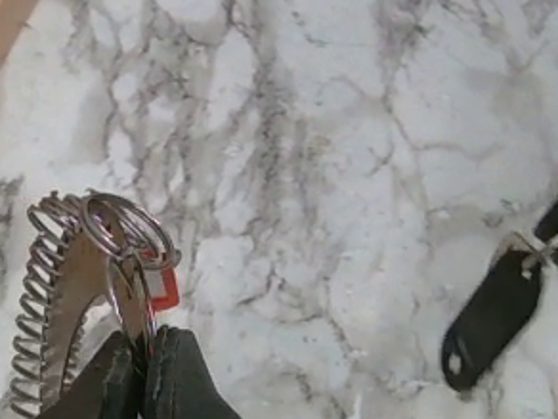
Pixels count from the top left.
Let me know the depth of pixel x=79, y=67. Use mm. 425
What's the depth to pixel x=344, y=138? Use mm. 443
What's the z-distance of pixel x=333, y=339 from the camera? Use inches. 15.0
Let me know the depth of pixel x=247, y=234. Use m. 0.398
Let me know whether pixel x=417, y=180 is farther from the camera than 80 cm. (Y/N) N
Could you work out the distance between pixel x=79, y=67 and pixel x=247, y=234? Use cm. 13.8
